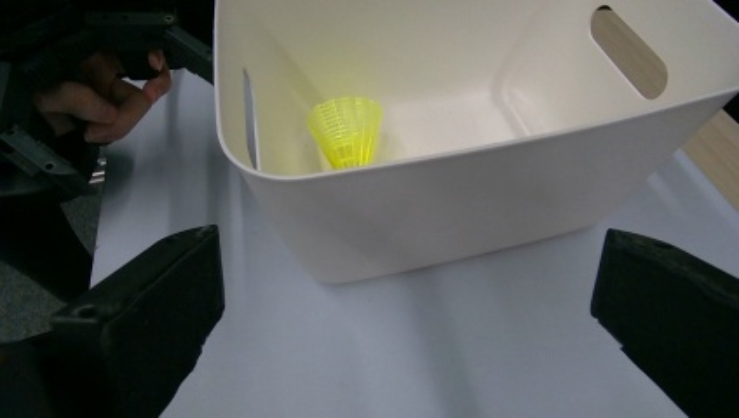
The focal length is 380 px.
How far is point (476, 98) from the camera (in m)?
0.367
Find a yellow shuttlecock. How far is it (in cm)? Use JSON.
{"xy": [345, 131], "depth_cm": 29.3}
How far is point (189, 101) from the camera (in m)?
0.384
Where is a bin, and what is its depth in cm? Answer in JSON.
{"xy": [488, 175], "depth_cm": 17.4}
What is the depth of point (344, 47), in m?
0.307
